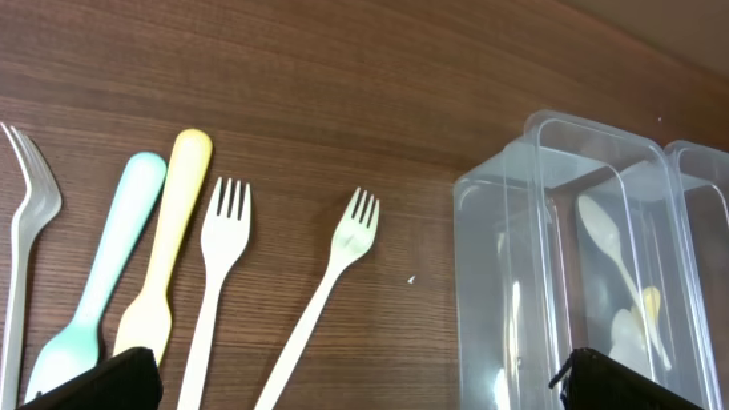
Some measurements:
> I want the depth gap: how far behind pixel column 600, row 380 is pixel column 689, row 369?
199 mm more distance.
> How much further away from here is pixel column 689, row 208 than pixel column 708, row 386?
I'd say 130 mm.
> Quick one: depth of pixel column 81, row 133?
Its depth is about 252 mm.
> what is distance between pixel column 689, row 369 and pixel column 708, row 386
I'd say 13 mm.
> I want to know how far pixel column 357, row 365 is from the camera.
Estimated at 280 mm.
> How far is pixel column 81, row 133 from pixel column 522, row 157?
Best guess: 265 mm.
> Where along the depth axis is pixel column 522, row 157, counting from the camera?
It's roughly 271 mm from the lens.
